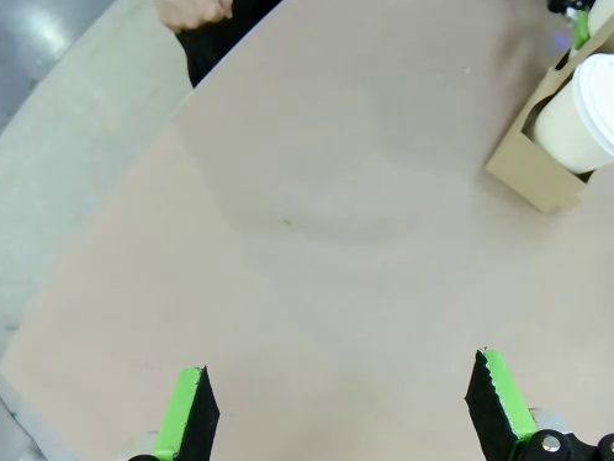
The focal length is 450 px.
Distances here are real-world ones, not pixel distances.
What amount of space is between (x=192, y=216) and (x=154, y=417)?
8.05 inches

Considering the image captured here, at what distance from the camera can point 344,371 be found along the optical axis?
0.404 metres

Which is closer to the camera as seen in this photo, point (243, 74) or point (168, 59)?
point (243, 74)

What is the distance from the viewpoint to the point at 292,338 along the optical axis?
41.2 cm

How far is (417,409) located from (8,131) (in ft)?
6.002

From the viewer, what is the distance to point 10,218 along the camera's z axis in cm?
144.2

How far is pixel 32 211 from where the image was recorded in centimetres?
144.5

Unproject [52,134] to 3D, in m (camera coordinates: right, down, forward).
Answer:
(-0.973, -0.378, 1.500)

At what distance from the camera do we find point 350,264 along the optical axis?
427mm

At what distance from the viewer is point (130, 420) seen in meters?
0.394

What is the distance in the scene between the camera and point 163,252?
43.3cm

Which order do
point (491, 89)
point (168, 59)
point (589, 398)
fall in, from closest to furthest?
point (589, 398) < point (491, 89) < point (168, 59)

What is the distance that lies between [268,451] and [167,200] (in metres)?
0.270

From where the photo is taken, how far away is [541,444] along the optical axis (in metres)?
0.084

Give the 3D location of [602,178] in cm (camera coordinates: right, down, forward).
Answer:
(34.7, -6.7, 44.6)

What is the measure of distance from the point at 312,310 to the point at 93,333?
0.227 m

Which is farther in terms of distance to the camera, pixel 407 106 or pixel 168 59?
pixel 168 59

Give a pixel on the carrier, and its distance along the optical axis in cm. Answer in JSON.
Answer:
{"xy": [539, 163], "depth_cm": 37.1}
